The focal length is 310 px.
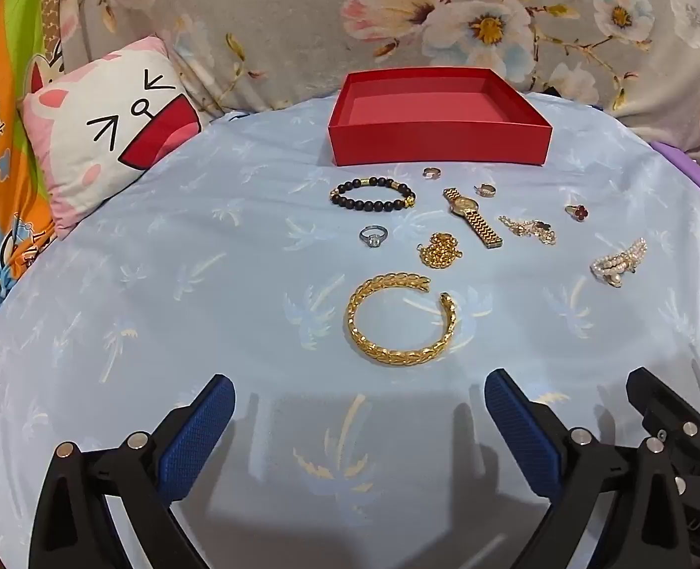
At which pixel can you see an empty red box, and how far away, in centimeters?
[439,146], 28.3 centimeters

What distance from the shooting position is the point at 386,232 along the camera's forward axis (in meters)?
0.220

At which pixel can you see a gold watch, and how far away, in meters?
(473, 216), 0.219 meters

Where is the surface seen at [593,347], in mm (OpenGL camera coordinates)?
(136, -36, -129)

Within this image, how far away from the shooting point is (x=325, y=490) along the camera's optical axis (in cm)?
10.6

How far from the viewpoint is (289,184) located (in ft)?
0.981

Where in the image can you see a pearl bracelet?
(619, 263)

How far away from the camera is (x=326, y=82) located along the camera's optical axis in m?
0.514

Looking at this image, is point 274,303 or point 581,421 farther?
point 274,303

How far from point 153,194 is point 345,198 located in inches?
11.71

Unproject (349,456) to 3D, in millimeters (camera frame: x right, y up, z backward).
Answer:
(-1, -73, -117)

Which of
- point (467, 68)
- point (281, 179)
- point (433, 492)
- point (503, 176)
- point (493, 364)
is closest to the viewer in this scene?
point (433, 492)

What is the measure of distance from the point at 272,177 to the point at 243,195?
4.2 cm

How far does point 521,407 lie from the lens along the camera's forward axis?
0.080 meters

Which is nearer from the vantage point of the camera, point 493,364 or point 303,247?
point 493,364

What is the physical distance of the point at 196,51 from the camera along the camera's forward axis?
17.35 inches

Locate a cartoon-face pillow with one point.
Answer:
[108, 130]

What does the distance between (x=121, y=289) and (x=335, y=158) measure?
0.869ft

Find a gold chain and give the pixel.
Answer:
(439, 251)

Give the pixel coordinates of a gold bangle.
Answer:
(400, 327)

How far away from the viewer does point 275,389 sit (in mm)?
143

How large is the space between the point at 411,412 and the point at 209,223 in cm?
24.3

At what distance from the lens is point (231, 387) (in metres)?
0.111
